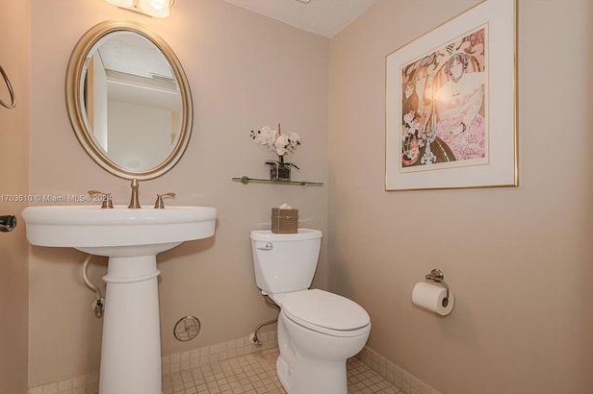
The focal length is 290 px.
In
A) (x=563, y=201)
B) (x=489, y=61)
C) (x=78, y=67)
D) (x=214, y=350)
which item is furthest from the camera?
(x=214, y=350)

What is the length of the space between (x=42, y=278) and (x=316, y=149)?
164 cm

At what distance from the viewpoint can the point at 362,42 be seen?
1.83 meters

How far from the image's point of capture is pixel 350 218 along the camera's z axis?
1888mm

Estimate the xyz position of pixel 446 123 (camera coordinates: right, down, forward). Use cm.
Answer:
(68, -34, 135)

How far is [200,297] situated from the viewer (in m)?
1.68

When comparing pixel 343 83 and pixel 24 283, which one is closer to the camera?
pixel 24 283

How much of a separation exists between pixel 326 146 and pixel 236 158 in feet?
2.21

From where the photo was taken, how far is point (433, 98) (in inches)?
55.3

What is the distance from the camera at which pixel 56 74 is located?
1.37m

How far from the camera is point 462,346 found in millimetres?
1274

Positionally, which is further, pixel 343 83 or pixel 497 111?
pixel 343 83

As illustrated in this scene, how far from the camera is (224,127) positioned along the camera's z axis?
68.7 inches

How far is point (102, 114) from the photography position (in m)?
1.46

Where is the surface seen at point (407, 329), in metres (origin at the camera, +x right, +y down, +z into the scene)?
(0.57, 0.68, 1.52)

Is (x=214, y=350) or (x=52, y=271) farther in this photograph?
(x=214, y=350)

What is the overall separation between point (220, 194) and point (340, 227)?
2.64 ft

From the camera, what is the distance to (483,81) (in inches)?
47.3

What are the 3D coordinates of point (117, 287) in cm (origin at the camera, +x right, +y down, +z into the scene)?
(-71, 36, 116)

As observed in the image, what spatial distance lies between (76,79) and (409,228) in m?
1.78

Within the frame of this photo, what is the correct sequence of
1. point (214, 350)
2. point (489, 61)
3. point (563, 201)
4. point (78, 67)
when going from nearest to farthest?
point (563, 201)
point (489, 61)
point (78, 67)
point (214, 350)

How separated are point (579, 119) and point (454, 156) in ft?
1.36

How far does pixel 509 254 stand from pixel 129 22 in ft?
6.70
